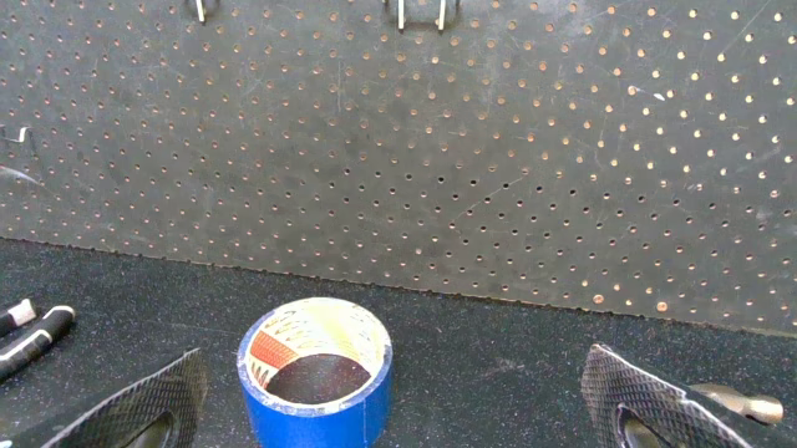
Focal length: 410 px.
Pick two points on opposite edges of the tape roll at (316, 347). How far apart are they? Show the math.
True span ≈ 8.5 cm
Opposite edges: (238, 372), (390, 372)
Span in pixels = 390 − 238 = 152 px
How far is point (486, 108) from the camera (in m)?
0.307
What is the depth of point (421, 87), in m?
0.309
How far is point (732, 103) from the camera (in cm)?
28.0
